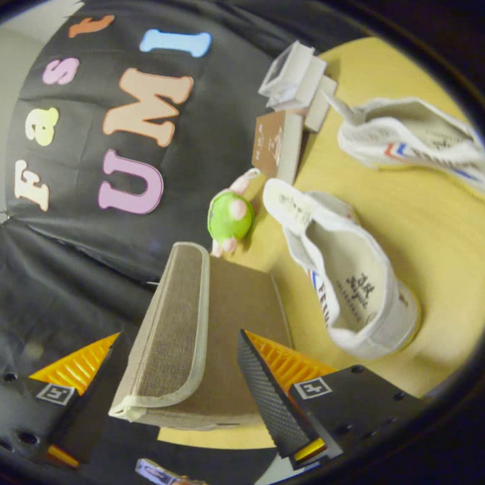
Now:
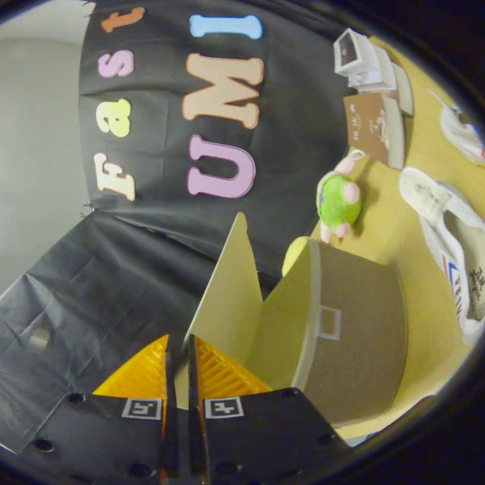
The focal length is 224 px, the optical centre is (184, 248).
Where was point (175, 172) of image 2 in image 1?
[87, 185]
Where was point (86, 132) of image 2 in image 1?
[13, 138]
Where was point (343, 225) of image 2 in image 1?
[229, 239]
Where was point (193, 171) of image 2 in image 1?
[105, 185]
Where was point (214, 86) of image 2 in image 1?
[139, 102]
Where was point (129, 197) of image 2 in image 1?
[43, 206]
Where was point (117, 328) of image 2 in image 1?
[27, 337]
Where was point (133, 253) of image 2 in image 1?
[41, 263]
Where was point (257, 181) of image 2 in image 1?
[164, 198]
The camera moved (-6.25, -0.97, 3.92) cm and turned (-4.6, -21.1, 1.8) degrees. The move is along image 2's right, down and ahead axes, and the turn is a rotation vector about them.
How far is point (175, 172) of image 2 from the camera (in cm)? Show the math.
In image 1: (87, 185)
Lens distortion: too large to triangulate
Estimated depth ≈ 103.2 cm
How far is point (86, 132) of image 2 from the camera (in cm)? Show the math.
In image 1: (13, 138)
Lens distortion: too large to triangulate
Estimated depth ≈ 107.1 cm
